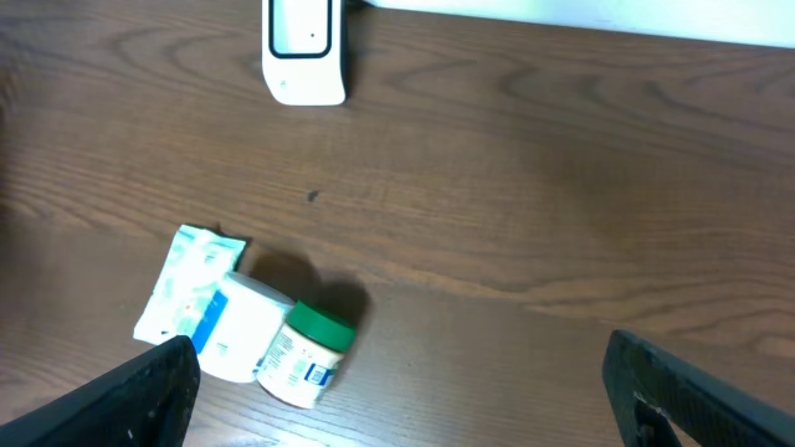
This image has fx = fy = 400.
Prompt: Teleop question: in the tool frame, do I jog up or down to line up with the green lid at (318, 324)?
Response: Down.

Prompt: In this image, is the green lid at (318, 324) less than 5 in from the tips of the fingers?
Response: Nope.

